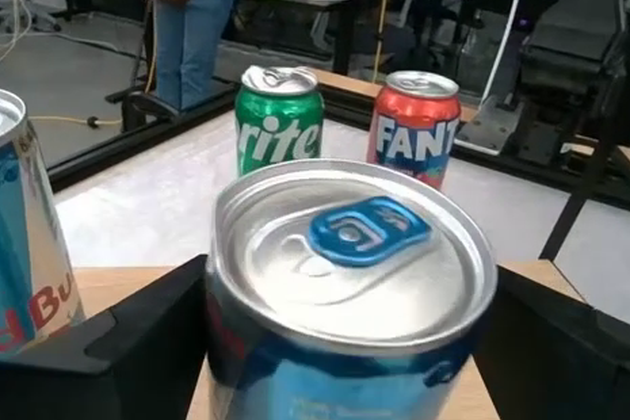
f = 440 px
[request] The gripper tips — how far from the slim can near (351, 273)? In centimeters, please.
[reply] 3 cm.
